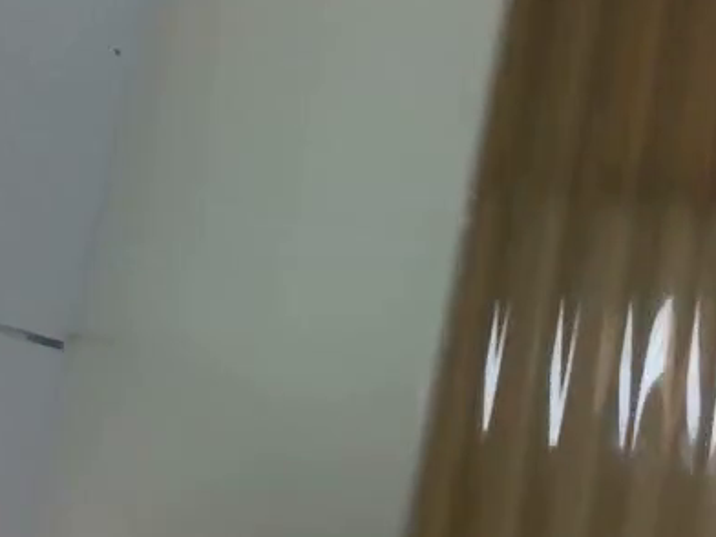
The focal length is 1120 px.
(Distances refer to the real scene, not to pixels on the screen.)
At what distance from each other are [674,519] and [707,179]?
0.115m

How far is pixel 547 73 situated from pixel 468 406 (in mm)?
127

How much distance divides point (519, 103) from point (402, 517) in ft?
0.524

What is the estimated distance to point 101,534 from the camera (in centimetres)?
45.0

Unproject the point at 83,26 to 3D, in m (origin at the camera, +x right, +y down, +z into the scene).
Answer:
(-0.099, -0.086, 0.408)

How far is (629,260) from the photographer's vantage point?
15.46 inches

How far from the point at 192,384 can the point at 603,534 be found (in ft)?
0.572

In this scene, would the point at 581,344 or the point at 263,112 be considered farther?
the point at 263,112

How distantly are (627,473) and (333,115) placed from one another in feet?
0.610

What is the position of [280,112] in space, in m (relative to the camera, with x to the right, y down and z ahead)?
(-0.033, -0.065, 0.473)

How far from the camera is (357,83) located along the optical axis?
460mm

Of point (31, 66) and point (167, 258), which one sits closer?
point (31, 66)

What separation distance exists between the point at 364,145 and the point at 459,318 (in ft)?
0.278

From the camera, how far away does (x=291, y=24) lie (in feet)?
1.584

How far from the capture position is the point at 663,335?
38.2cm

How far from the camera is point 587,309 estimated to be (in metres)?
0.393

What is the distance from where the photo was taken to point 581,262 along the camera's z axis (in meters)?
0.399

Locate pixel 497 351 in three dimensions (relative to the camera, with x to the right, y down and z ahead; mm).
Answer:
(50, 30, 403)

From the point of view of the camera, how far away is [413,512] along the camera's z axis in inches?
15.78

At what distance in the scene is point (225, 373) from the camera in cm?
44.8
